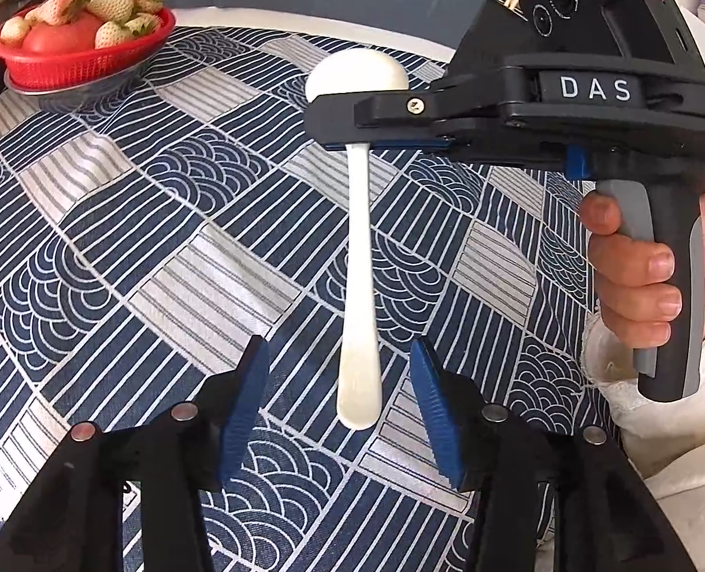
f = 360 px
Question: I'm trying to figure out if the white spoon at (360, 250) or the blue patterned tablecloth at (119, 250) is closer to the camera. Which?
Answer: the white spoon

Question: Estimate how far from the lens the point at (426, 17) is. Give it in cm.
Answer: about 45.6 centimetres

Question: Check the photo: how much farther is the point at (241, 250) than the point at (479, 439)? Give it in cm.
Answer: about 12.9 centimetres

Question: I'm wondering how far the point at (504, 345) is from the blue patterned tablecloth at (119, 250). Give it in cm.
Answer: about 26.1 centimetres

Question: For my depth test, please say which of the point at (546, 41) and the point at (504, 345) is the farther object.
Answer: the point at (504, 345)

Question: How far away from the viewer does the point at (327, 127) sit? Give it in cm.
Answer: about 11.0 centimetres

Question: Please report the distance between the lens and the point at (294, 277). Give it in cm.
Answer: about 20.9 centimetres

